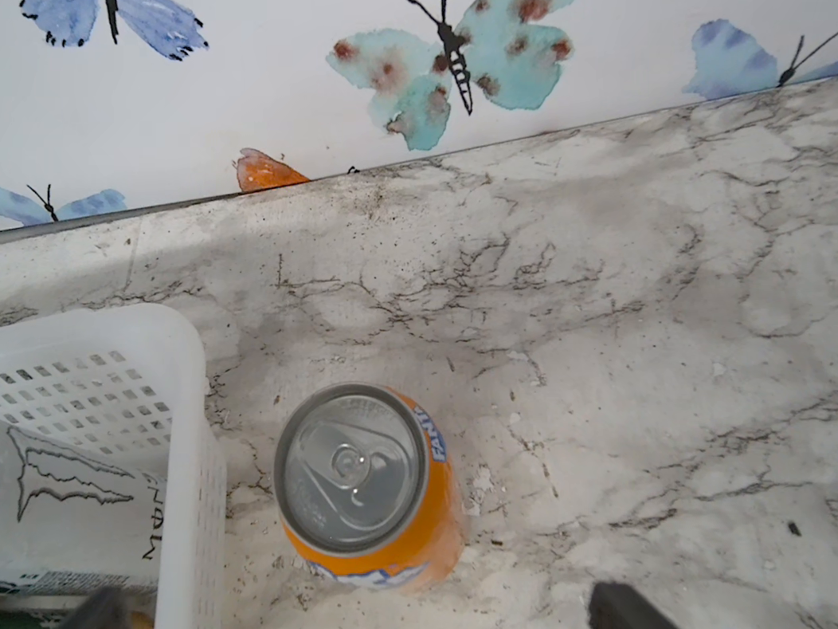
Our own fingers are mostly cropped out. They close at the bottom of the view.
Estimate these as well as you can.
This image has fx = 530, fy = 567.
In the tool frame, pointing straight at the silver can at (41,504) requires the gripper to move down.
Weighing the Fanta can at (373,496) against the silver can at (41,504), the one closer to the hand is the Fanta can.
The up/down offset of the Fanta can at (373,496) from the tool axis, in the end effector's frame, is 0.038 m down.
